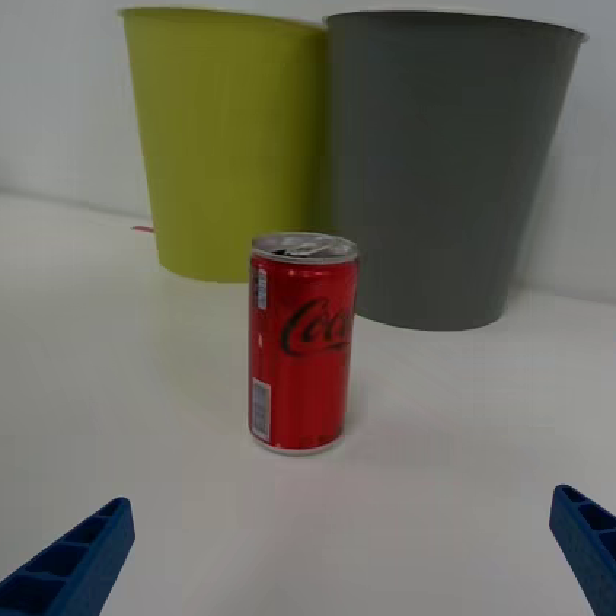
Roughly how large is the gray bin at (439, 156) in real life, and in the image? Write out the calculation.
Real size: about 22.6 cm
Endpoints: (448, 327), (456, 13)
Apparent size = sqrt((456 - 448)^2 + (327 - 13)^2) = 314 px
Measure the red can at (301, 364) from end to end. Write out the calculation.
Real size: about 11.1 cm
Endpoints: (299, 453), (305, 233)
Apparent size = sqrt((305 - 299)^2 + (453 - 233)^2) = 220 px
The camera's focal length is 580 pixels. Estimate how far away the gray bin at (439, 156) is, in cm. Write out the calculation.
Depth = focal length * real size / apparent size = 580 * 22.6 / 314 = 41.7 cm
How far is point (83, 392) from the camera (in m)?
0.336
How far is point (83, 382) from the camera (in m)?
0.348
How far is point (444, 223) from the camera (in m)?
0.430
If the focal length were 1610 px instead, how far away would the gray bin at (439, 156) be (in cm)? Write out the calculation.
Depth = focal length * real size / apparent size = 1610 * 22.6 / 314 = 115.9 cm
